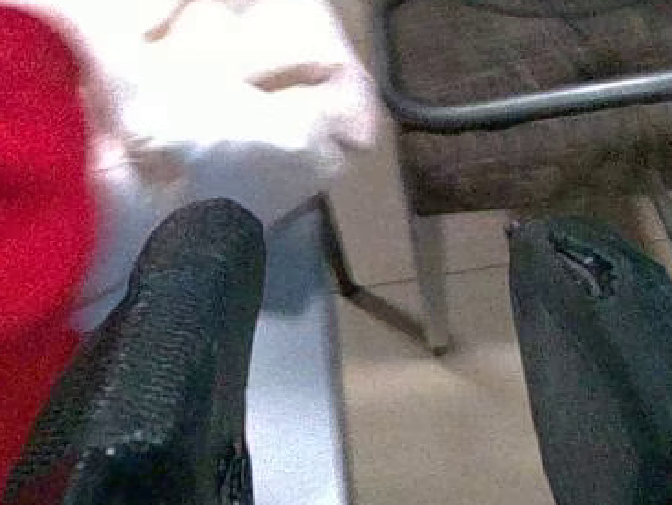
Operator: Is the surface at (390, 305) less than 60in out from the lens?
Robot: Yep.
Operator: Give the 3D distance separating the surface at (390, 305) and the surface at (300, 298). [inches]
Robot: 29.1in.
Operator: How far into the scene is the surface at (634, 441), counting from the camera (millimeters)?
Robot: 66mm.
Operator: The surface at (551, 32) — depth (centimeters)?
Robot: 73.7cm.
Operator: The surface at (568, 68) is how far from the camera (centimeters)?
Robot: 71.2cm.
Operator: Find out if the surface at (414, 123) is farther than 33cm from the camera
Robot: Yep.
